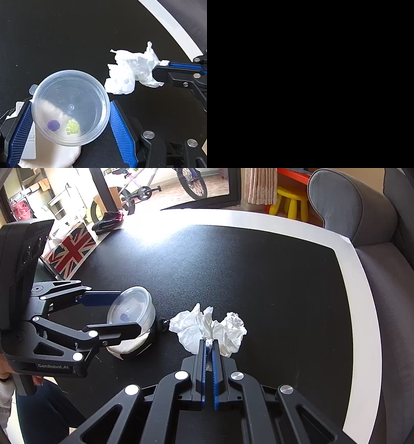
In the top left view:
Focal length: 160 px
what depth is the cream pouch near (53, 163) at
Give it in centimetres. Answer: Approx. 13.3 cm.
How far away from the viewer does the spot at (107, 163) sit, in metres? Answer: Approx. 0.167 m.
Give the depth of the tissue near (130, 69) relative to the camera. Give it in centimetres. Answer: Approx. 15.8 cm.
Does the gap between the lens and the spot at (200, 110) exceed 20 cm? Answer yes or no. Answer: Yes.
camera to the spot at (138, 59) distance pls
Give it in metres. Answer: Approx. 0.155 m.
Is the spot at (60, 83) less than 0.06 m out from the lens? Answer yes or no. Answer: No.
